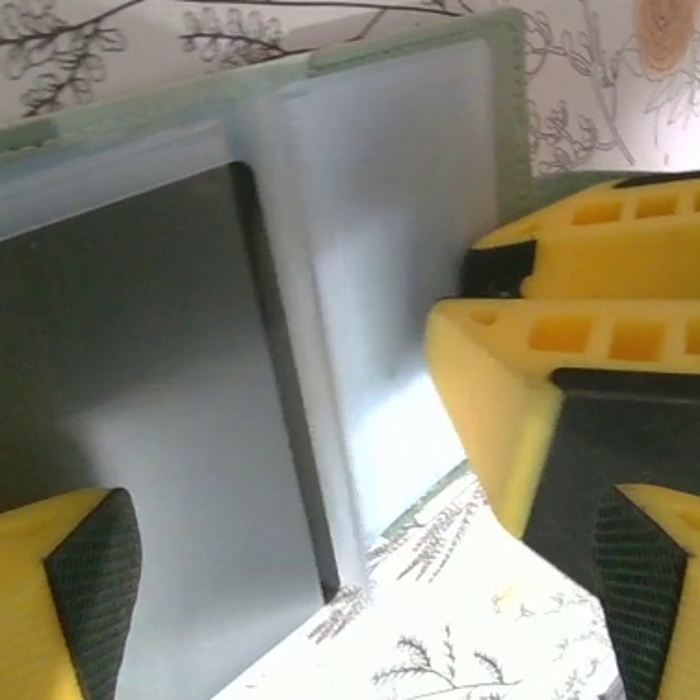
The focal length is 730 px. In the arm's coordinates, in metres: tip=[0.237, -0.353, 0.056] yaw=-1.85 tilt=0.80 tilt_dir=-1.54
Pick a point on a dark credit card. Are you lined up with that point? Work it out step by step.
Dark credit card: at (67, 366)
Spot straight below the gripper: (209, 430)
Offset right in the picture ≈ -0.022 m
Offset up in the picture ≈ 0.018 m
Picture right, in the arm's axes = (cos(yaw), sin(yaw)) = (cos(-1.85), sin(-1.85)) = (-0.276, -0.961)
Picture up, in the arm's axes = (-sin(yaw), cos(yaw)) = (0.961, -0.276)
Move = offset right * picture right + offset up * picture up = -0.022 * (-0.276, -0.961) + 0.018 * (0.961, -0.276) = (0.023, 0.016) m
Goal = tip + move = (0.237, -0.353) + (0.023, 0.016) = (0.260, -0.337) m
Distance to move = sqrt(0.023^2 + 0.016^2) = 0.028 m
Lined up (within 0.02 m)? 0.028 >= 0.02, so no
